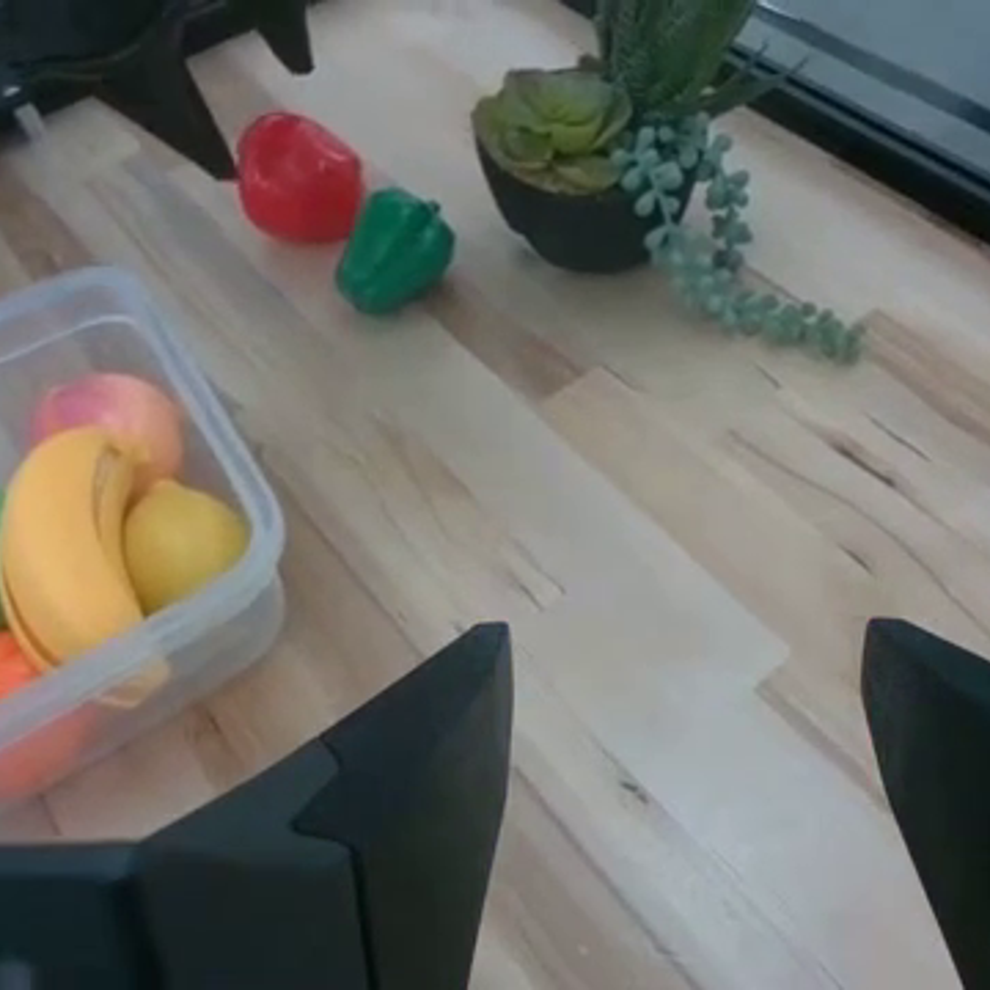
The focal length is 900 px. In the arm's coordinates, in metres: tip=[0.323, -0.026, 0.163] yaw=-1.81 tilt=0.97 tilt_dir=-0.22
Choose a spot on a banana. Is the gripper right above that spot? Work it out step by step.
Banana: pixel (67, 595)
Spot straight below the gripper: (656, 922)
Error right in the image ≈ -0.177 m
Error up in the image ≈ 0.081 m
Image right, in the arm's axes = (cos(yaw), sin(yaw)) = (cos(-1.81), sin(-1.81)) = (-0.237, -0.972)
Image up, in the arm's axes = (-sin(yaw), cos(yaw)) = (0.972, -0.237)
Move = error right * image right + error up * image up = -0.177 * (-0.237, -0.972) + 0.081 * (0.972, -0.237) = (0.121, 0.153) m
Target = tip + move = (0.323, -0.026) + (0.121, 0.153) = (0.444, 0.127) m
Length of the move = sqrt(0.121^2 + 0.153^2) = 0.195 m
Lined up (within 0.02 m)? 0.195 >= 0.02, so no
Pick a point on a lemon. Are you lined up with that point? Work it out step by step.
Lemon: pixel (182, 526)
Spot straight below the gripper: (656, 922)
Error right in the image ≈ -0.155 m
Error up in the image ≈ 0.113 m
Image right, in the arm's axes = (cos(yaw), sin(yaw)) = (cos(-1.81), sin(-1.81)) = (-0.237, -0.972)
Image up, in the arm's axes = (-sin(yaw), cos(yaw)) = (0.972, -0.237)
Move = error right * image right + error up * image up = -0.155 * (-0.237, -0.972) + 0.113 * (0.972, -0.237) = (0.147, 0.124) m
Target = tip + move = (0.323, -0.026) + (0.147, 0.124) = (0.470, 0.098) m
Length of the move = sqrt(0.147^2 + 0.124^2) = 0.192 m
Lined up (within 0.02 m)? 0.192 >= 0.02, so no
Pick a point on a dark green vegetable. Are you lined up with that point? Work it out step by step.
Dark green vegetable: pixel (397, 259)
Spot straight below the gripper: (656, 922)
Error right in the image ≈ -0.106 m
Error up in the image ≈ 0.257 m
Image right, in the arm's axes = (cos(yaw), sin(yaw)) = (cos(-1.81), sin(-1.81)) = (-0.237, -0.972)
Image up, in the arm's axes = (-sin(yaw), cos(yaw)) = (0.972, -0.237)
Move = error right * image right + error up * image up = -0.106 * (-0.237, -0.972) + 0.257 * (0.972, -0.237) = (0.275, 0.042) m
Target = tip + move = (0.323, -0.026) + (0.275, 0.042) = (0.598, 0.016) m
Length of the move = sqrt(0.275^2 + 0.042^2) = 0.278 m
Lined up (within 0.02 m)? 0.278 >= 0.02, so no
